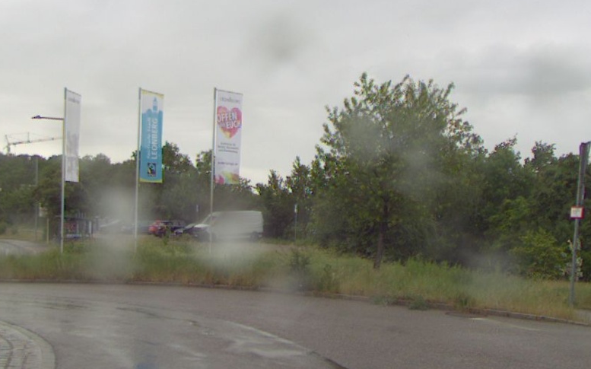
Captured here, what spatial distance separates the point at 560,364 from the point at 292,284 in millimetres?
9686

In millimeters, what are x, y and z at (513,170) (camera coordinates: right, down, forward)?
(15666, -860, 56164)

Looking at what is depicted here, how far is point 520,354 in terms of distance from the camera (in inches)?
354

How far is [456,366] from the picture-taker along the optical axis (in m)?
8.08

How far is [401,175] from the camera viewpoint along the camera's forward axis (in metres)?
27.2

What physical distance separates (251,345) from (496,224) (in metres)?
45.2

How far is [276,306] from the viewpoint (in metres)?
13.2

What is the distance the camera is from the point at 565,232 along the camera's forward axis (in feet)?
135

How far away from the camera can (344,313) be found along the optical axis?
1242 centimetres

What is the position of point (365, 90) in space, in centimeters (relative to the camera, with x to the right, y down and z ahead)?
(243, -319, 2719)

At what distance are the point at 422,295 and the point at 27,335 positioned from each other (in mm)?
8295

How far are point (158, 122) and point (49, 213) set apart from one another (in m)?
39.0

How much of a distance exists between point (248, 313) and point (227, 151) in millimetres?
22459

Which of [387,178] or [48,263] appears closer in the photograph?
[48,263]

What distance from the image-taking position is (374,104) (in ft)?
88.4

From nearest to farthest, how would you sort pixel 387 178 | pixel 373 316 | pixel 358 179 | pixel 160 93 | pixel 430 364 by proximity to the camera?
pixel 430 364, pixel 373 316, pixel 358 179, pixel 387 178, pixel 160 93

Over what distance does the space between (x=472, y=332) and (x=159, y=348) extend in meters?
4.46

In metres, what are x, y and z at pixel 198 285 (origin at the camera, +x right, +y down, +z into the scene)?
(-2.21, 2.21, 16.83)

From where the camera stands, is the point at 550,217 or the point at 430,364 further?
the point at 550,217

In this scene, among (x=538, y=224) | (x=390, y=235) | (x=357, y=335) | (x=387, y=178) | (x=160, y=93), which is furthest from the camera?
(x=390, y=235)

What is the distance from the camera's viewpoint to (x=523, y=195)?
49.2 metres

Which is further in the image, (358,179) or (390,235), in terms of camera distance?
(390,235)

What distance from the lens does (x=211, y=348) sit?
28.8 feet
